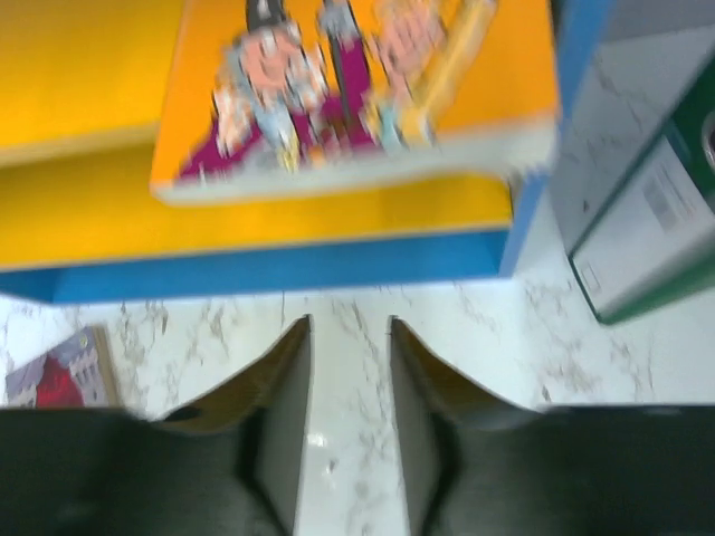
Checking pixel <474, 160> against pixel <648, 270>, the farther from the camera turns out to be pixel <648, 270>.
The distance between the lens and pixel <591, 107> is 43 cm.
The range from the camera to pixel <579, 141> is 42 cm.
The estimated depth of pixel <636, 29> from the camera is 43 cm.
